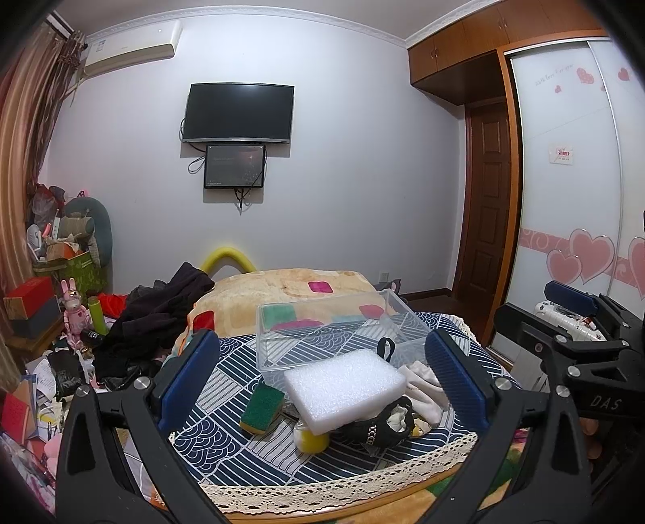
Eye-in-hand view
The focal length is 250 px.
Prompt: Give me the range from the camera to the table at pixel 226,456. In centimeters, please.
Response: It's roughly 20.7 cm from the lens.

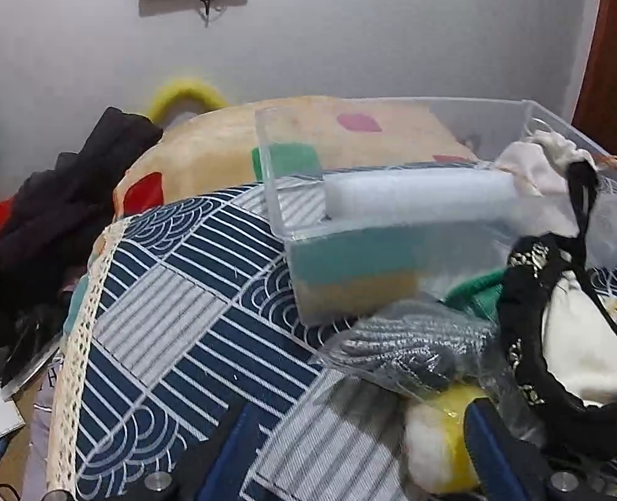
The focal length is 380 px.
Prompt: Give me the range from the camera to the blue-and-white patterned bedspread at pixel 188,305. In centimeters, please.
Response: It's roughly 22.8 cm from the lens.

